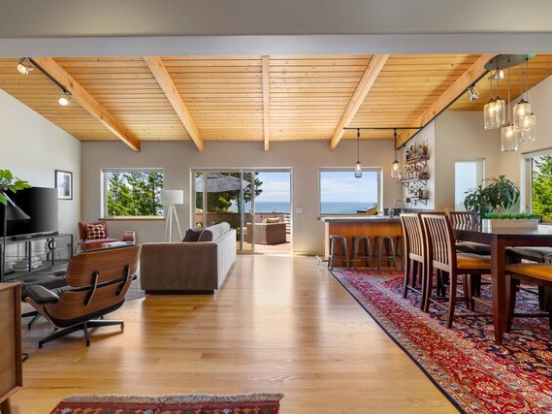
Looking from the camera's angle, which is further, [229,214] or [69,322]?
[229,214]

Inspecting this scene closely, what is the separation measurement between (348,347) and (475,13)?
8.22 ft

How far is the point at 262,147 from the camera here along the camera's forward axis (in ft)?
24.1

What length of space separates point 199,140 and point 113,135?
1.94 metres

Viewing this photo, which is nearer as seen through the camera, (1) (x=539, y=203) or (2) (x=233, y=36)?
(2) (x=233, y=36)

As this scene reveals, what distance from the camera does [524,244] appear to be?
7.89 feet

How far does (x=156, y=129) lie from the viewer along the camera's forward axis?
6678mm

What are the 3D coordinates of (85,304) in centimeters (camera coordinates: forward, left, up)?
(243, 151, -78)

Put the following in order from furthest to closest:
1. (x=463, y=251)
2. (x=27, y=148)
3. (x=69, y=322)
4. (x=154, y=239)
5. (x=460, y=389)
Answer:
(x=154, y=239) > (x=27, y=148) > (x=463, y=251) > (x=69, y=322) > (x=460, y=389)

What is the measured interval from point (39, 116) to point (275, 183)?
496cm

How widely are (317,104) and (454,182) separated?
308 cm

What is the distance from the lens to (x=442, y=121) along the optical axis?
20.3 feet

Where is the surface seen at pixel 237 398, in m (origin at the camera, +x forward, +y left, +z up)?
(1.74, 0.22, -1.08)

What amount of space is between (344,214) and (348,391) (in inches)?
225

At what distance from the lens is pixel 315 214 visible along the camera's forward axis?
740 centimetres

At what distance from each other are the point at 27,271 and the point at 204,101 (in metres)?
4.09

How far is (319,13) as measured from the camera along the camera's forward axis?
6.83 feet

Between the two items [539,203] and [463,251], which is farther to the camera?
[539,203]

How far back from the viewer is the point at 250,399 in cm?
174

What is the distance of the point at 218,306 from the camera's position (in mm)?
3375

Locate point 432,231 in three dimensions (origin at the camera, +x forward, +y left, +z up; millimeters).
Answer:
(3066, -1505, -234)

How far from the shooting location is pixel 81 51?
2.24 m

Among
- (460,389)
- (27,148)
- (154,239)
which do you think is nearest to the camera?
(460,389)
